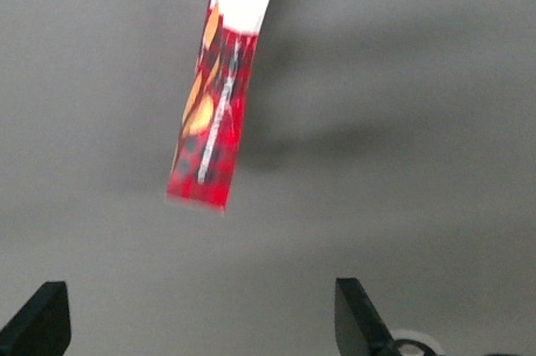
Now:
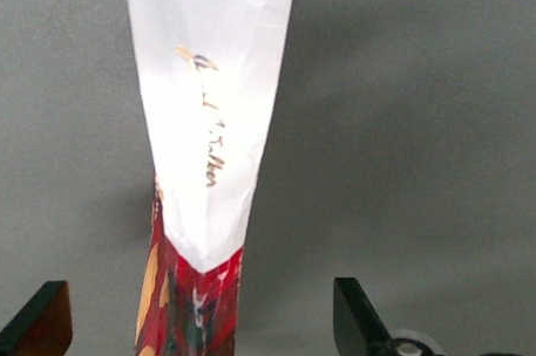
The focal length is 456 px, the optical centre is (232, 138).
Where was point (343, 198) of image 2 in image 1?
[312, 71]
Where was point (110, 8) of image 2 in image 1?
out of view
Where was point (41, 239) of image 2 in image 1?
[124, 73]
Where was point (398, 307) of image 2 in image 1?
[338, 152]
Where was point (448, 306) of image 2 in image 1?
[370, 156]
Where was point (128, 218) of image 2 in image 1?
[180, 66]
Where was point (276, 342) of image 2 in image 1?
[258, 166]
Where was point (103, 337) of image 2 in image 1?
[150, 147]
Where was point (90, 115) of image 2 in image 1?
out of view
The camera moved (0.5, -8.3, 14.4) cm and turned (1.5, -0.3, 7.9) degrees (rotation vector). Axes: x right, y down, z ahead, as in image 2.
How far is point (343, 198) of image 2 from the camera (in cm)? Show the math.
In image 1: (312, 71)
Lens distortion: small
Without the rotation = (312, 71) rotated by (-1.5, 0.3, -7.9) degrees = (305, 73)
Shift in y = 73 - 198 = -125 px
Pixels from centre = 73 - 138 = -65 px
Depth = (focal length · move down - pixels from centre · move ahead) / shift = (456 · (-8.3) - (-65) · 14.4) / (-125) = (-3784.8 - (-936)) / (-125) = -2848.8 / (-125) = 22.8 cm
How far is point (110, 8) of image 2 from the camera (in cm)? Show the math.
In image 1: out of view, so can't triangulate
Estimated depth ≈ 19.8 cm
